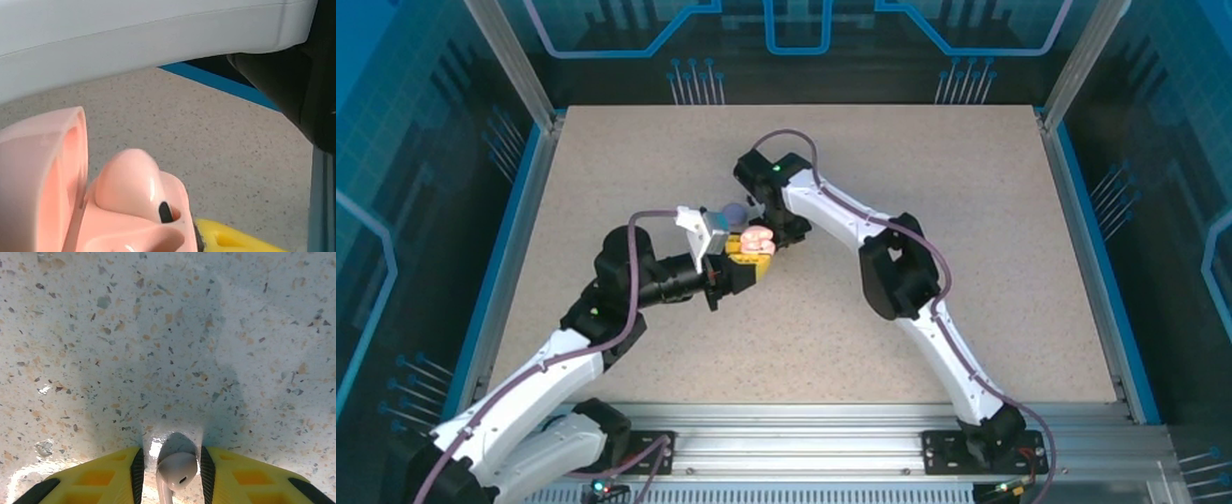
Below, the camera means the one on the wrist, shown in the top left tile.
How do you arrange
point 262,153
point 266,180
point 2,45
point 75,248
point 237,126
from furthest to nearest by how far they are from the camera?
point 237,126 → point 262,153 → point 266,180 → point 2,45 → point 75,248

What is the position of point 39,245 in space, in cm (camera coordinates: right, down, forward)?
(-1.7, 1.6, 5.5)

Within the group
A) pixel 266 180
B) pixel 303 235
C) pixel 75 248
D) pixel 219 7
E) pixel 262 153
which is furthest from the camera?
pixel 262 153

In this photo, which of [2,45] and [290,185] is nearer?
[2,45]

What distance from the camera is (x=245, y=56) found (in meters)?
0.25

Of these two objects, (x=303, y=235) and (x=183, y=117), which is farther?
(x=183, y=117)

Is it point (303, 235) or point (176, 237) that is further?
point (303, 235)

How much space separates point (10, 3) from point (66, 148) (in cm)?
8.9

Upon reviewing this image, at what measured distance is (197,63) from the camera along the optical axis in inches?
31.36

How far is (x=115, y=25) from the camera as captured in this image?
0.528 ft

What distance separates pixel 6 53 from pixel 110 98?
1.599 ft

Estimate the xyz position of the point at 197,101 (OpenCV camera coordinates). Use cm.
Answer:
(4.8, -4.1, 68.9)

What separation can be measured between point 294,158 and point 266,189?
9.8cm

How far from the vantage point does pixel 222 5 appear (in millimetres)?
172

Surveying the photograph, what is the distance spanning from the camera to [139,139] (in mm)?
572

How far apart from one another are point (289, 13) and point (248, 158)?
0.43m

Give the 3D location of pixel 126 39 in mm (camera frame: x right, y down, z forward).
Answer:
(-17, -35, 166)

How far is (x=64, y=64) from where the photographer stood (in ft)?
0.53

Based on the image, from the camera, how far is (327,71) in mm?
195

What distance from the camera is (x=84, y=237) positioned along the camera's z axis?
6.8 cm

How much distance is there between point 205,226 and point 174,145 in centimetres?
49.6

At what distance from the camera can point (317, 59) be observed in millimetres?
196

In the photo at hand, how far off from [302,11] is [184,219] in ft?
0.46
